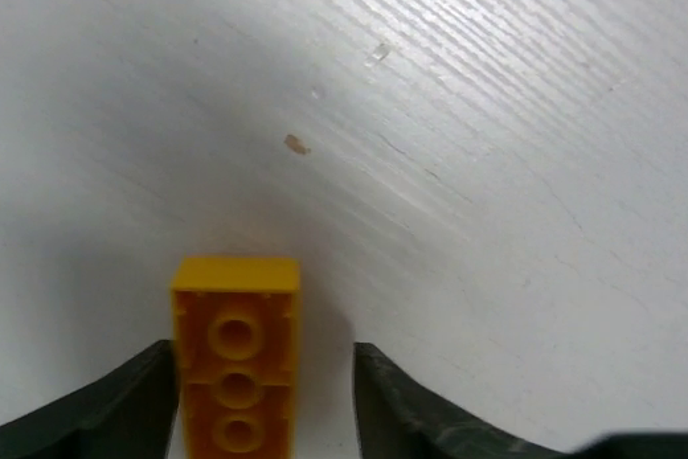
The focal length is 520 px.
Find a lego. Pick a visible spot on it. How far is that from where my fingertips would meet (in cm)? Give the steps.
Where the fingertips would meet: pixel (263, 353), depth ≈ 14.9 cm
Lego: pixel (234, 303), depth ≈ 13.2 cm
Forward = object depth - fingertip depth = 13.2 - 14.9 = -1.7 cm
Right of the fingertips ≈ -0.7 cm
Down from the fingertips ≈ -1.5 cm
Total distance = sqrt(forward^2 + right^2 + down^2) = sqrt((-1.7)^2 + (-0.7)^2 + (-1.5)^2) = 2.4 cm
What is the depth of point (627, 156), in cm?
13.3
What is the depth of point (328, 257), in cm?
14.7
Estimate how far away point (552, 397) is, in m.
0.167
